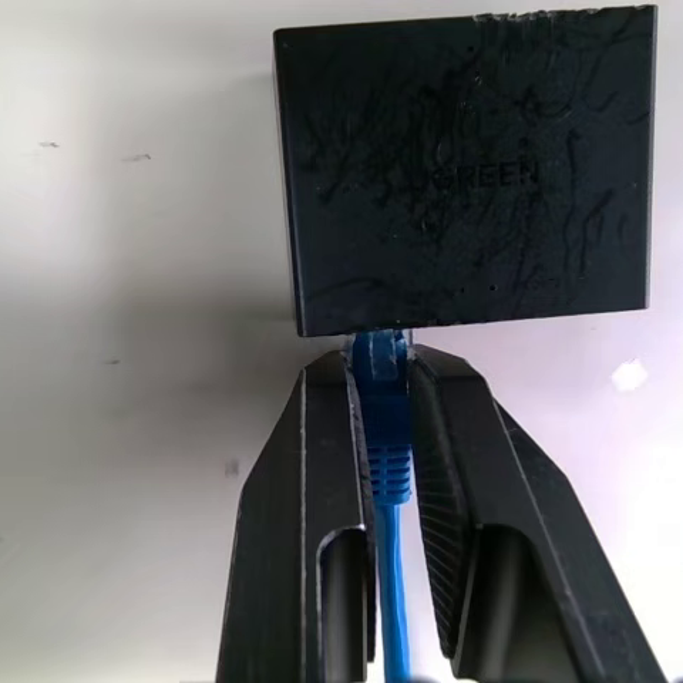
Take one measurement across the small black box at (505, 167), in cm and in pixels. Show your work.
Actual size ≈ 4.7 cm
Edge pixels: (285, 183), (651, 157)
Size in the image = √((651 - 285)² + (183 - 157)²) = 367 px
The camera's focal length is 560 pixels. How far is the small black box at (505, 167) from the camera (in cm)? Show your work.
Distance from the camera = focal length · actual size / size in the image = 560 · 4.7 / 367 = 7.2 cm
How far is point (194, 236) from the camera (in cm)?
9.7
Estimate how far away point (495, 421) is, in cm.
7.2
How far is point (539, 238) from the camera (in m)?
0.074
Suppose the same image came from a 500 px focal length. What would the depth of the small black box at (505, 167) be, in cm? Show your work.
Distance from the camera = focal length · actual size / size in the image = 500 · 4.7 / 367 = 6.4 cm
